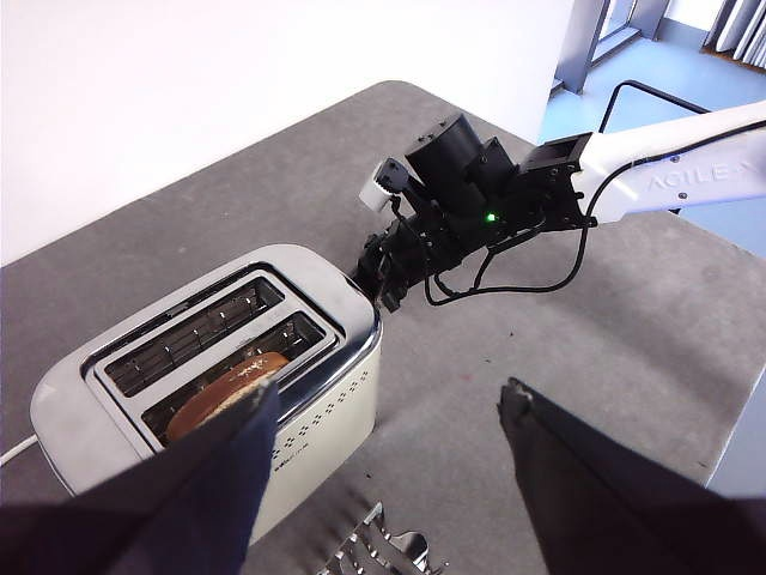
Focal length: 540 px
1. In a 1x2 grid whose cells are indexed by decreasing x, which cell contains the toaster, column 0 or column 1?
column 1
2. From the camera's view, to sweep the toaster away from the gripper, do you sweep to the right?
no
